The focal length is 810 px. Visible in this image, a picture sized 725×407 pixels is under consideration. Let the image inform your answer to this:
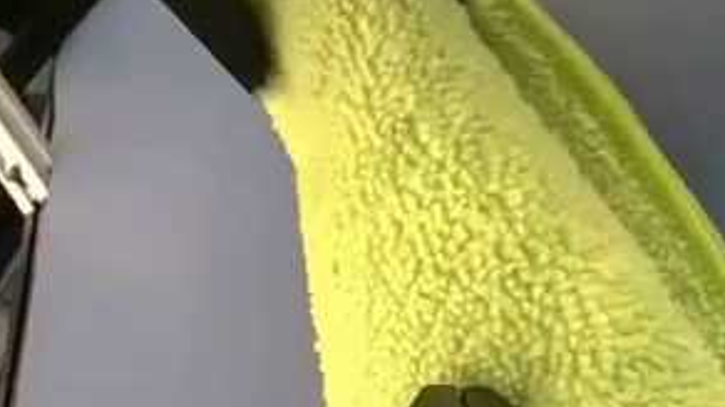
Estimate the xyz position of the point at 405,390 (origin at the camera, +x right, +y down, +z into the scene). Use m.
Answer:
(0.007, 0.029, 0.121)

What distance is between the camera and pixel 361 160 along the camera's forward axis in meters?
0.14

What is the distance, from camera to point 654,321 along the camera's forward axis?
112mm

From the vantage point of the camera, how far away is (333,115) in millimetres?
143

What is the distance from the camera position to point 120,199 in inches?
12.75

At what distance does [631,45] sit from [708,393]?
0.292 ft

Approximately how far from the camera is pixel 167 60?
13.77 inches

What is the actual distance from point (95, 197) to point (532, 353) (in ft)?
0.87

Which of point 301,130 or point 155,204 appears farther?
point 155,204

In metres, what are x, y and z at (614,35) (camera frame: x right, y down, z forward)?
(0.055, -0.036, 0.178)

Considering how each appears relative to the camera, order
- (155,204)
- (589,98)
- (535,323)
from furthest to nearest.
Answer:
(155,204) → (589,98) → (535,323)

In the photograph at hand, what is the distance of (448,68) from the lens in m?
0.14

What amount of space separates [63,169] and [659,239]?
0.990ft

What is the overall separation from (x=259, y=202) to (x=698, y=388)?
169 mm

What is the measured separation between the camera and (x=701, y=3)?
0.541ft

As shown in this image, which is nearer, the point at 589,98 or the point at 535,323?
the point at 535,323

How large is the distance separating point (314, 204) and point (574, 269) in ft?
0.16

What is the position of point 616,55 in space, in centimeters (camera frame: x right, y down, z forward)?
(5.5, -3.1, 17.6)

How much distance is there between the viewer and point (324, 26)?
150mm

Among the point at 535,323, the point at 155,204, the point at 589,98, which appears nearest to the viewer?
the point at 535,323

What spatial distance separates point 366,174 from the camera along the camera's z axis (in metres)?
0.14

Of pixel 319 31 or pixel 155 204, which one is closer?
pixel 319 31
